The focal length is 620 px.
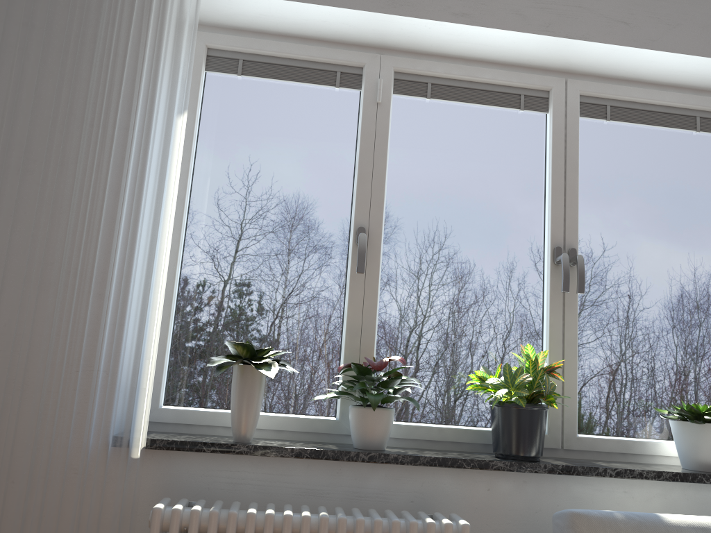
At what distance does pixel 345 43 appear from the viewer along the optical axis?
2402 mm

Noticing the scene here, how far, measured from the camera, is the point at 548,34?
2.26 metres

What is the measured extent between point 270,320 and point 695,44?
1897 mm

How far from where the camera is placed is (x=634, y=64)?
240 centimetres

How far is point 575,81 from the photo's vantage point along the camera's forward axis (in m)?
2.48

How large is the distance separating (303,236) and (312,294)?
0.72 feet

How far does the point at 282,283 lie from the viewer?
88.4 inches

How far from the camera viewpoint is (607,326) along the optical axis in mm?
2359

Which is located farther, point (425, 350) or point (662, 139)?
point (662, 139)

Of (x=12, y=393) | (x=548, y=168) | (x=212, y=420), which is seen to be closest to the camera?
(x=12, y=393)

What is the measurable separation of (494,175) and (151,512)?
5.53 feet

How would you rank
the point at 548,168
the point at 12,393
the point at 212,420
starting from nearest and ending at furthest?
the point at 12,393, the point at 212,420, the point at 548,168

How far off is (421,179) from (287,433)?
1070mm

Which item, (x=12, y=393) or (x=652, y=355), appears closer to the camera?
(x=12, y=393)

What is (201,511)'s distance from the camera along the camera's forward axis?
1672mm

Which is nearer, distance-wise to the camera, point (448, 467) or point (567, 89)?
point (448, 467)

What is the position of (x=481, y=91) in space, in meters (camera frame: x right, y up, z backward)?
(0.50, 0.74, -2.45)

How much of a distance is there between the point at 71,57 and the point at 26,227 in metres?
0.57

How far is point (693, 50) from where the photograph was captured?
2.32 m

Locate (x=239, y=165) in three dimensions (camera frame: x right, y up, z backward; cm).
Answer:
(-43, 42, -230)

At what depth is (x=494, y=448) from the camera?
2048 millimetres

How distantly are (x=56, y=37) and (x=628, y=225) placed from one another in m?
2.16

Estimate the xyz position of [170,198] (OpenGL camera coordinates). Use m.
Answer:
(-0.57, 0.24, -1.91)
